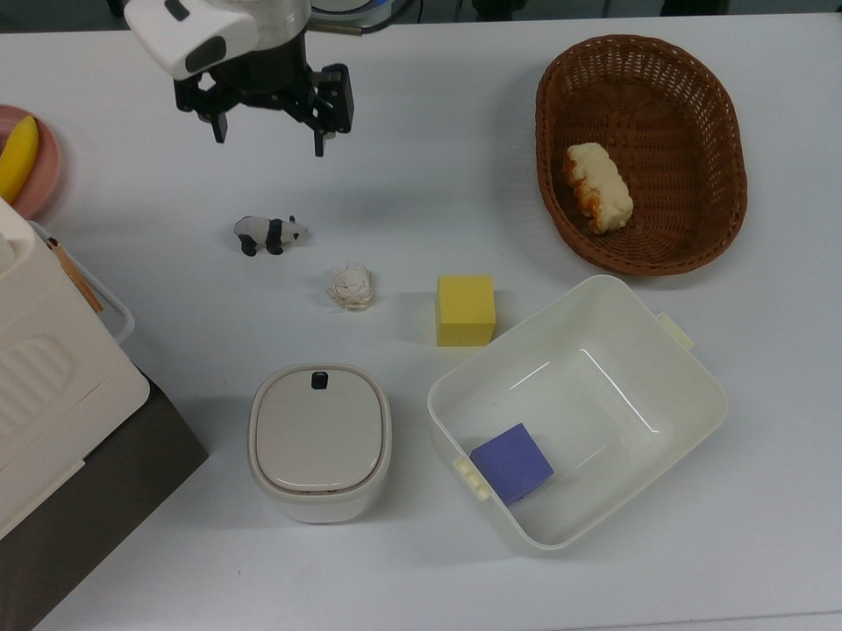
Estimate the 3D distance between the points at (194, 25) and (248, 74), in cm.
7.3
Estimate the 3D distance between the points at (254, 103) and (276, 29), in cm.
12.7
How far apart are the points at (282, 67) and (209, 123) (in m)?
0.139
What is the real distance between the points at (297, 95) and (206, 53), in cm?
12.2
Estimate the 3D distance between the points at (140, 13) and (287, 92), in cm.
14.4
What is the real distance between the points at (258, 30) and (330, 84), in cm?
10.3
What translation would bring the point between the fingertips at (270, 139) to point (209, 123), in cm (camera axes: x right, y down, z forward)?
-5.2, -0.9, -2.5
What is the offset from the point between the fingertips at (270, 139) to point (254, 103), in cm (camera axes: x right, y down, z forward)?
-0.3, -1.6, -6.4
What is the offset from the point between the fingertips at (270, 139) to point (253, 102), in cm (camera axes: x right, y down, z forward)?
-0.4, -1.7, -6.6
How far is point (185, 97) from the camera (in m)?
0.672
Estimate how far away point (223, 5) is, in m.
0.526
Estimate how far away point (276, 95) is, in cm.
64.5
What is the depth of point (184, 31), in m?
0.529
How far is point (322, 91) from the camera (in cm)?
65.6
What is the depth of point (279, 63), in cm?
59.5
